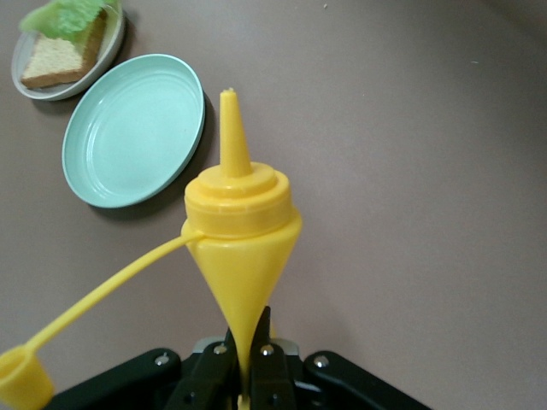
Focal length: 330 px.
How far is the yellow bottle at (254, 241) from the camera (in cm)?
11.3
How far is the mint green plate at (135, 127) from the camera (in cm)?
38.1
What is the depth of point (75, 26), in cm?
43.1
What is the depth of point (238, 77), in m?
0.39
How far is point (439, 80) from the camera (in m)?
0.31
